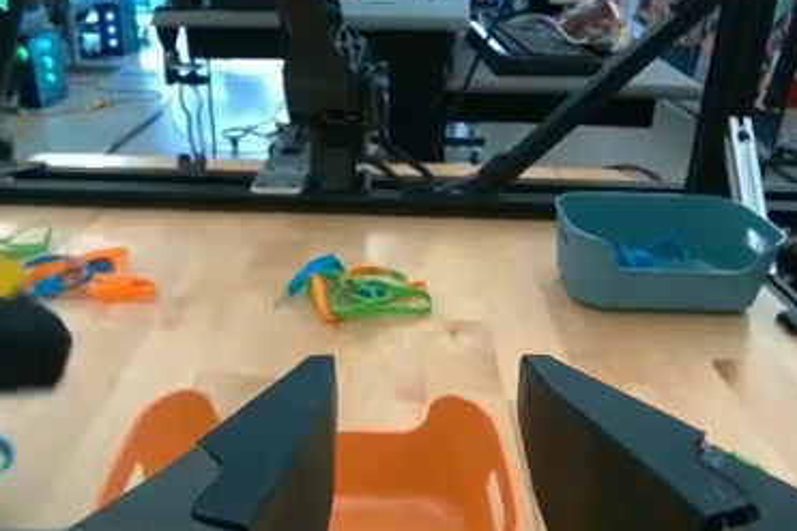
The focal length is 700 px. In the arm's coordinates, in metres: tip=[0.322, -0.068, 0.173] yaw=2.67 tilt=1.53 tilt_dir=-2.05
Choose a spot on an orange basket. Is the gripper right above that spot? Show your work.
Orange basket: pixel (426, 508)
Where the gripper would land: below the picture
Error right in the picture: about 0.023 m
Error up in the picture: about 0.167 m
Picture right, in the arm's axes = (cos(yaw), sin(yaw)) = (cos(2.67), sin(2.67)) = (-0.891, 0.454)
Picture up, in the arm's axes = (-sin(yaw), cos(yaw)) = (-0.454, -0.891)
Move = error right * picture right + error up * picture up = 0.023 * (-0.891, 0.454) + 0.167 * (-0.454, -0.891) = (-0.096, -0.138) m
Goal = tip + move = (0.322, -0.068) + (-0.096, -0.138) = (0.226, -0.206) m
Length of the move = sqrt((-0.096)^2 + (-0.138)^2) = 0.168 m
Lined up (within 0.02 m)? 0.168 >= 0.02, so no
